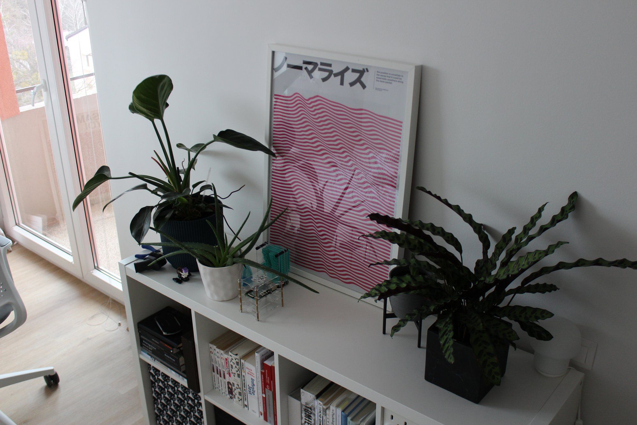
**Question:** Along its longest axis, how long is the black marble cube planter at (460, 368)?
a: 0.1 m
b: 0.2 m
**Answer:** b: 0.2 m

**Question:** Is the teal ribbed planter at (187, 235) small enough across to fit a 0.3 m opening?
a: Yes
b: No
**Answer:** a: Yes

